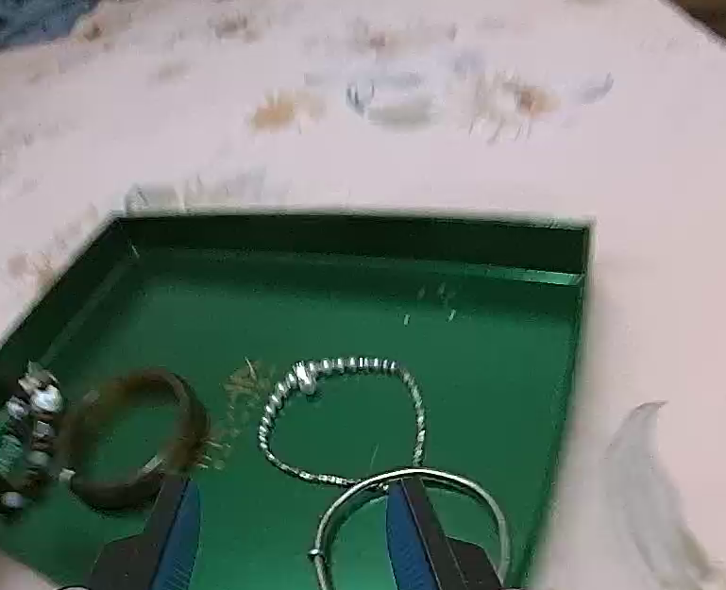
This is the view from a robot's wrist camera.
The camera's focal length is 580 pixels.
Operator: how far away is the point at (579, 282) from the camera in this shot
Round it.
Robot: about 0.26 m
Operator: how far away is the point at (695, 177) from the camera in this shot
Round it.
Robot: about 0.31 m
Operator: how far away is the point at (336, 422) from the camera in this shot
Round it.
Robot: about 0.24 m
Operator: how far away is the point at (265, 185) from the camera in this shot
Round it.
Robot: about 0.41 m
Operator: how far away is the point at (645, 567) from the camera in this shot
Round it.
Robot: about 0.16 m
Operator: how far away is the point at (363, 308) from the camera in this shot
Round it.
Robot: about 0.29 m
